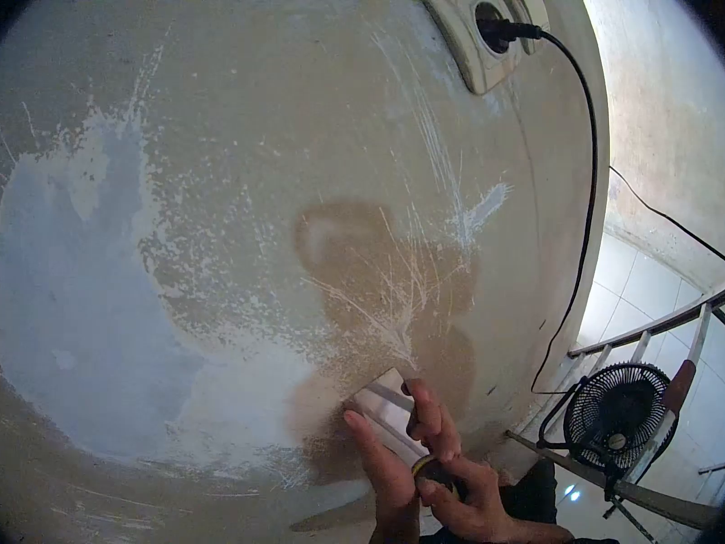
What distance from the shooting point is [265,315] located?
0.429 ft

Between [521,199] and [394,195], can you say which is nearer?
[394,195]

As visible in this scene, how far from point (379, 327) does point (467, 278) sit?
0.089 meters

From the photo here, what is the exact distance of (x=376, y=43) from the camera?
9.8 centimetres

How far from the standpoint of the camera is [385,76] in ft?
0.358

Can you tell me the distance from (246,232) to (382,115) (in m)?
0.083

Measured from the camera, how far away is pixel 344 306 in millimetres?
157

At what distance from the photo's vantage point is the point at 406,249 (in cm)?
16.6

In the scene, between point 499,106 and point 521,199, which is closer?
point 499,106

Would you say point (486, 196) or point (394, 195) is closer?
point (394, 195)

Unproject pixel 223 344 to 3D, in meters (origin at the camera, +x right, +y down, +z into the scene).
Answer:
(-0.069, 0.036, 0.123)

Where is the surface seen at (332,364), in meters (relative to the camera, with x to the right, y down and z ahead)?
(-0.019, 0.059, 0.173)

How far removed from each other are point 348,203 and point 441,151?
0.067m

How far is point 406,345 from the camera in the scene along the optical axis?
210 millimetres

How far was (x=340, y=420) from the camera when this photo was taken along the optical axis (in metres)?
0.209

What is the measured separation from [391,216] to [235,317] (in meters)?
0.095

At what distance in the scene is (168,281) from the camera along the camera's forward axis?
9.6 cm

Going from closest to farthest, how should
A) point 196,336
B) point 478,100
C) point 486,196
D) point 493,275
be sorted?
point 196,336
point 478,100
point 486,196
point 493,275

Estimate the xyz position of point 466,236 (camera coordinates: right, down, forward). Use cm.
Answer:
(7.5, -2.6, 19.3)

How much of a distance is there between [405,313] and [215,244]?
134 mm

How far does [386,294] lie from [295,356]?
67 millimetres

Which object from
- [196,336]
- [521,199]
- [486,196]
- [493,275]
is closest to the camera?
[196,336]

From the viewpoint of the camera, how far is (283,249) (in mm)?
122
